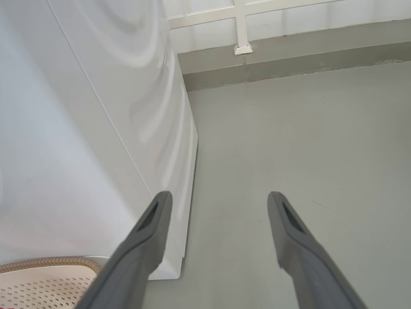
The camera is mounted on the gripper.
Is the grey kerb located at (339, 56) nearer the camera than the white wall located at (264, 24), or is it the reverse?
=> the grey kerb
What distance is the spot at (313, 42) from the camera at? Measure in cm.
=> 95cm
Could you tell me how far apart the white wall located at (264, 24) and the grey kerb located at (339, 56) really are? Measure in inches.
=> 14in
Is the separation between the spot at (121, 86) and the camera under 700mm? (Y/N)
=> Y
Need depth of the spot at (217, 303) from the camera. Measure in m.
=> 0.39m
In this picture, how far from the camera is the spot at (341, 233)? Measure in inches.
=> 17in
